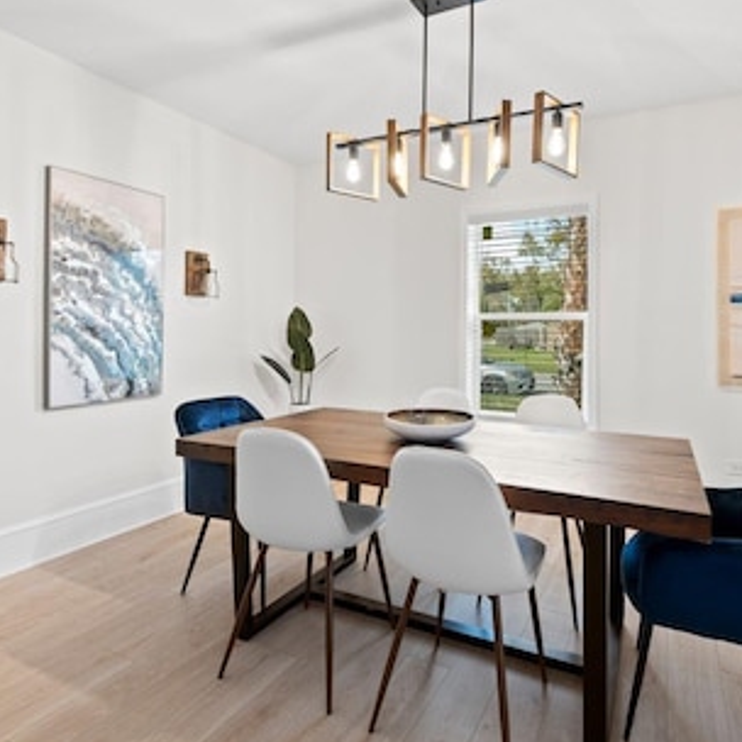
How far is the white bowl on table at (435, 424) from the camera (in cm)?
210.2
